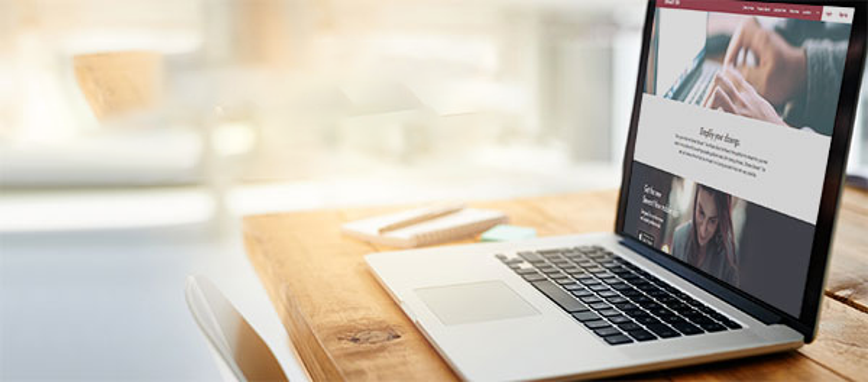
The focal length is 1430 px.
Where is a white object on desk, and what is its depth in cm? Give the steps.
Location: (424, 226)
Edges: (343, 232), (508, 219)
Span in pixels = √((508 − 343)² + (232 − 219)²) = 166 px
Physical span ≈ 18.5 cm
Depth = focal length × physical span ÷ span in pixels = 1430 × 18.5 ÷ 166 = 159.4 cm
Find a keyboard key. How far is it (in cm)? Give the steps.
Location: (560, 297)
Edges: (533, 282), (585, 310)
Span in pixels = √((585 − 533)² + (310 − 282)²) = 59 px
Physical span ≈ 5.3 cm
Depth = focal length × physical span ÷ span in pixels = 1430 × 5.3 ÷ 59 = 128.5 cm
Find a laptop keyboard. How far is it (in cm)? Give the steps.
Location: (615, 295)
Edges: (496, 255), (739, 327)
Span in pixels = √((739 − 496)² + (327 − 255)²) = 253 px
Physical span ≈ 22.9 cm
Depth = focal length × physical span ÷ span in pixels = 1430 × 22.9 ÷ 253 = 129.4 cm
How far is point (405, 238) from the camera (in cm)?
154.4
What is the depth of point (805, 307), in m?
1.203
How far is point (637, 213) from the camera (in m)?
1.465
